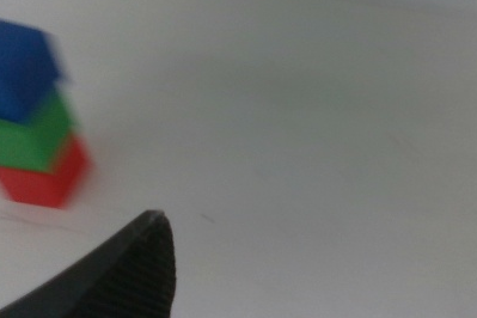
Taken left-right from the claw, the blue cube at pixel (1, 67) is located twenty-one centimetres to the left.
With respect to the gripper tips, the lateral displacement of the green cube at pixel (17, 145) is twenty-two centimetres to the left.
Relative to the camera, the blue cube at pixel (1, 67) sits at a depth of thirty-five centimetres.
